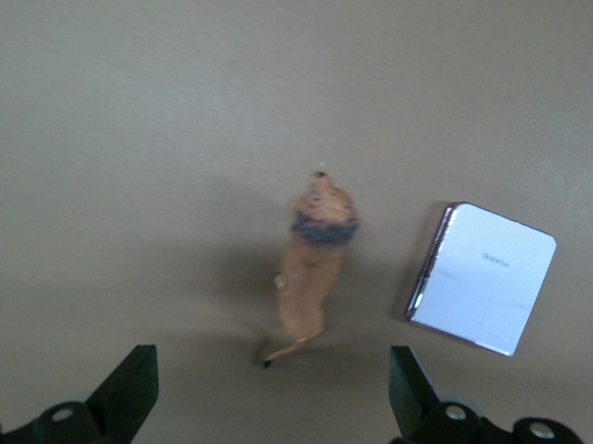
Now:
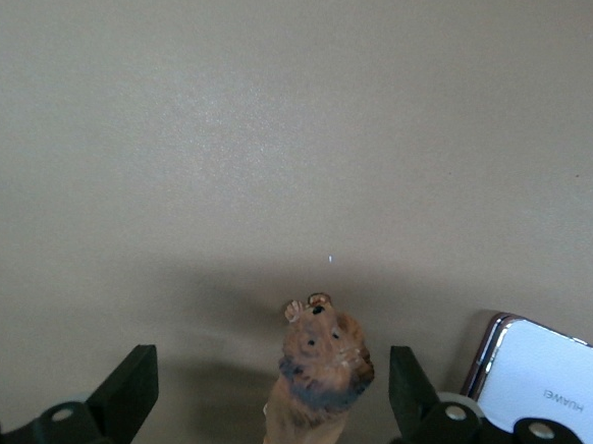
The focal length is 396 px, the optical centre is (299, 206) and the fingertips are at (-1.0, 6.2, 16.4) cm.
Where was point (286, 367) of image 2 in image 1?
[297, 220]
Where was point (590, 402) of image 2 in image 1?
[514, 260]
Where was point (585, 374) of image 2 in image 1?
[511, 240]
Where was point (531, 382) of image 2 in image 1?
[473, 248]
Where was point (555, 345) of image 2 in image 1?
[490, 221]
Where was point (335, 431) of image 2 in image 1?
[335, 269]
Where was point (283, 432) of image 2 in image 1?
[297, 274]
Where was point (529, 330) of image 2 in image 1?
[472, 211]
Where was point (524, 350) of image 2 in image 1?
[467, 225]
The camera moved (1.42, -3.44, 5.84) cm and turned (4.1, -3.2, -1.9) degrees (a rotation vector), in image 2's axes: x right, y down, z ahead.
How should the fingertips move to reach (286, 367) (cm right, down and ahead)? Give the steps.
Match in image 1: (297, 220)
Lens distortion: small
With the camera's turn undone = (297, 220) rotated by (-4.1, 3.2, 1.9) degrees = (318, 249)
Disparity in y = 249 − 367 = -118 px
Pixels from centre = 249 − 206 = 43 px
Depth = (focal length × move down − pixels from centre × move ahead) / disparity = (396 × (-3.44) − 43 × 5.84) / (-118) = (-1362.24 − 251.12) / (-118) = -1613.36 / (-118) = 13.7 cm
Right of the camera = (x − centre x) × depth / focal length = (286 − 299) × 13.7 / 396 = -0.4 cm
Down from the camera = (y − centre y) × depth / focal length = (367 − 206) × 13.7 / 396 = 5.6 cm
Offset = (right, down, depth) − fingertips = (-0.4, 5.6, 13.7) − (-1.0, 6.2, 16.4) = (0.6, -0.6, -2.7) cm
Would closing now pinch that exact spot? maybe
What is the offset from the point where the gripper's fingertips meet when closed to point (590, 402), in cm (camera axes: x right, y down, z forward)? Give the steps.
Match in image 1: (514, 260)
Lens distortion: small
With the camera's turn undone = (514, 260) rotated by (-4.1, 3.2, 1.9) degrees = (544, 299)
Disparity in y = 299 − 402 = -103 px
Pixels from centre = 299 − 206 = 93 px
Depth = (focal length × move down − pixels from centre × move ahead) / disparity = (396 × (-3.44) − 93 × 5.84) / (-103) = (-1362.24 − 543.12) / (-103) = -1905.36 / (-103) = 18.5 cm
Right of the camera = (x − centre x) × depth / focal length = (590 − 299) × 18.5 / 396 = 13.6 cm
Down from the camera = (y − centre y) × depth / focal length = (402 − 206) × 18.5 / 396 = 9.2 cm
Offset = (right, down, depth) − fingertips = (13.6, 9.2, 18.5) − (-1.0, 6.2, 16.4) = (14.6, 3.0, 2.1) cm
Would closing now pinch that exact spot? no
